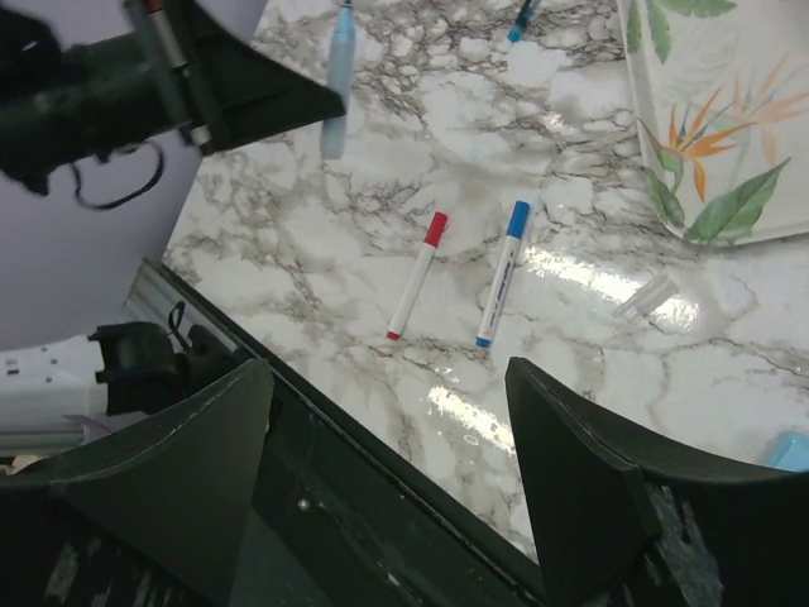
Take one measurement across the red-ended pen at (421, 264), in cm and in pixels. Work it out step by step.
Physical span: about 12.2 cm
Endpoints: (392, 338), (442, 212)
Apparent span = sqrt((442 - 392)^2 + (338 - 212)^2) = 136 px
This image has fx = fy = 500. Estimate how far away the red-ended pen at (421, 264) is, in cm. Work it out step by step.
Distance = focal length * physical span / apparent span = 500 * 12.2 / 136 = 44.9 cm
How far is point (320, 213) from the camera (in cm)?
55.0
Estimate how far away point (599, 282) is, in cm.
36.6
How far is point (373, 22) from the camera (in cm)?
55.7
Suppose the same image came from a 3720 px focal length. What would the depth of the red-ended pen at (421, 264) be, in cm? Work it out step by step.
Distance = focal length * physical span / apparent span = 3720 * 12.2 / 136 = 333.7 cm
